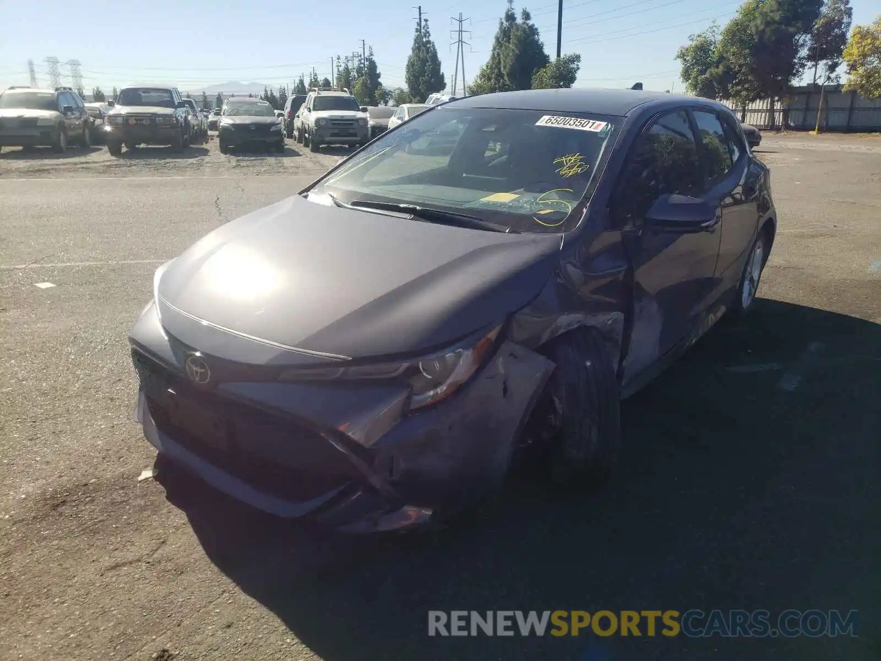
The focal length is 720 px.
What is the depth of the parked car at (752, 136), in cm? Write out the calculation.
Edge pixels: (744, 123), (753, 147)
Physical span ≈ 24.4 cm
Apparent span = sqrt((753 - 744)^2 + (147 - 123)^2) = 26 px
Depth = focal length * physical span / apparent span = 720 * 24.4 / 26 = 675.7 cm
